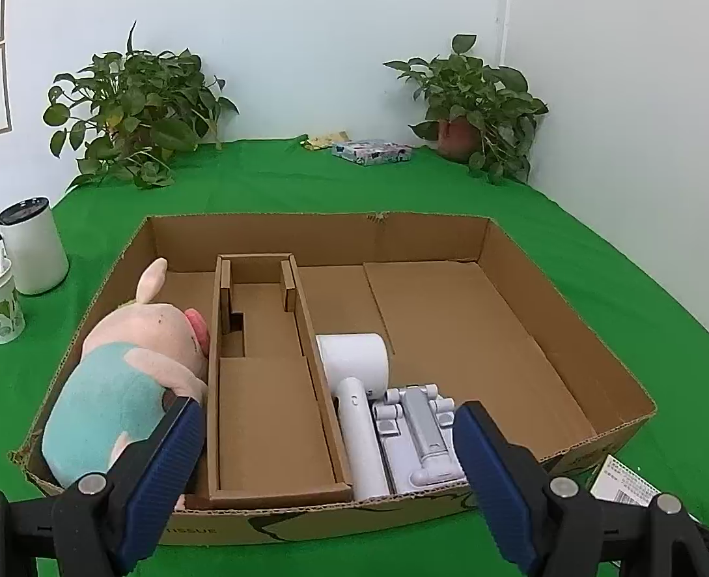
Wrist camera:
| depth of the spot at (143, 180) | 28.8 in |
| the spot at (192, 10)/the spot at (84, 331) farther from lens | the spot at (192, 10) |
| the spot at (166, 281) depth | 17.1 in |
